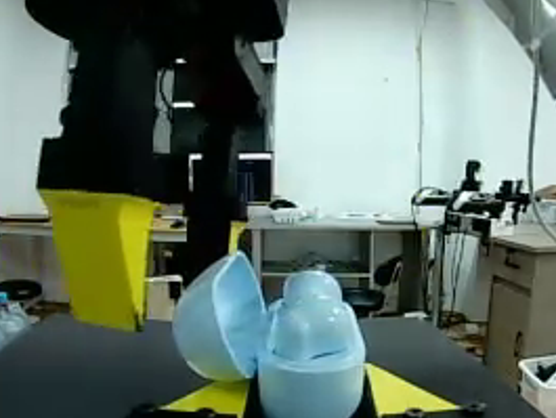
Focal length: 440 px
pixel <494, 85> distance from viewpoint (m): 2.81
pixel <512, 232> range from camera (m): 1.93
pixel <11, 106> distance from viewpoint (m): 2.64
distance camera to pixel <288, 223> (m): 2.46
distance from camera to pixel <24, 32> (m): 2.68
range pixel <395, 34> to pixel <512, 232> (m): 1.75
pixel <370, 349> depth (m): 0.61
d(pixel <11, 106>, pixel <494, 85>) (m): 3.43
